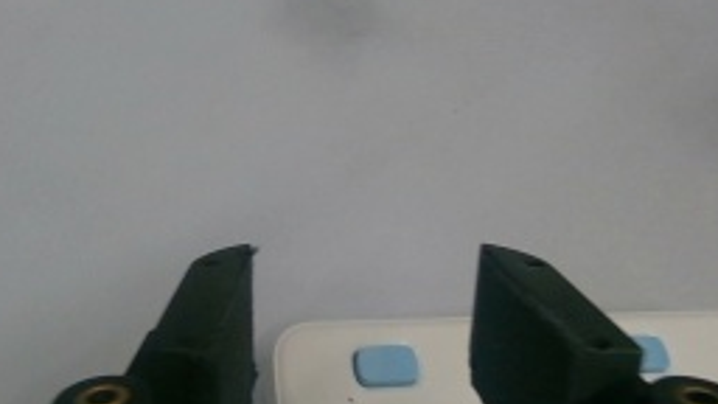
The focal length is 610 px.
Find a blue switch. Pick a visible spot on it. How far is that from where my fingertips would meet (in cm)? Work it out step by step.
Where the fingertips would meet: pixel (363, 296), depth ≈ 11.4 cm
Blue switch: pixel (382, 363), depth ≈ 17.9 cm
Ahead = object depth − fingertip depth = 17.9 − 11.4 = 6.5 cm
Right of the fingertips ≈ 1.1 cm
Down from the fingertips ≈ 2.4 cm
Total distance = √(ahead² + right² + down²) = √(6.5² + 1.1² + 2.4²) = 7.0 cm
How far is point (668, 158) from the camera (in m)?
0.29
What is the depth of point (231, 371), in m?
0.08
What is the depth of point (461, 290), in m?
0.23
